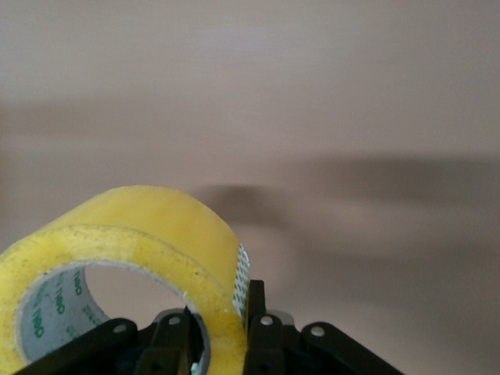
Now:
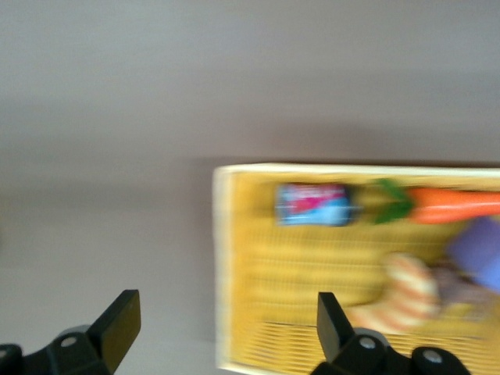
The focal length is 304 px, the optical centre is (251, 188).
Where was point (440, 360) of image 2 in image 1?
on the gripper
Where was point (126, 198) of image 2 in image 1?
[450, 170]
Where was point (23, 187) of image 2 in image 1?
[239, 160]
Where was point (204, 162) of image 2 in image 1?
out of view
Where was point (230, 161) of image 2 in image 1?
out of view
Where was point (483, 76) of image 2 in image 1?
out of view
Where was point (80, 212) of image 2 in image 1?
[341, 203]
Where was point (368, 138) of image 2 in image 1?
out of view
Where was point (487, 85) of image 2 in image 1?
out of view
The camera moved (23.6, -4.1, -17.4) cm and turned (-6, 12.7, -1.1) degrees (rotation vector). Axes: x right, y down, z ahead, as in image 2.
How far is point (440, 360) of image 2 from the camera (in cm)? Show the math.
Match in image 1: it moves with the camera, so can't triangulate
Depth ≈ 9.3 cm
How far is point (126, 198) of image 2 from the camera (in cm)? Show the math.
Match in image 1: (450, 170)
Lens distortion: small
With the camera's turn undone = (450, 170) rotated by (6, -12.7, 1.1) degrees = (367, 144)
Shift in x = 367 - 126 = 241 px
Pixels from centre = 367 - 251 = 116 px
Depth = (focal length × move right - pixels from centre × move ahead) / shift = (304 × 23.6 - 116 × (-17.4)) / 241 = (7174.4 - (-2018.4)) / 241 = 9192.8 / 241 = 38.1 cm
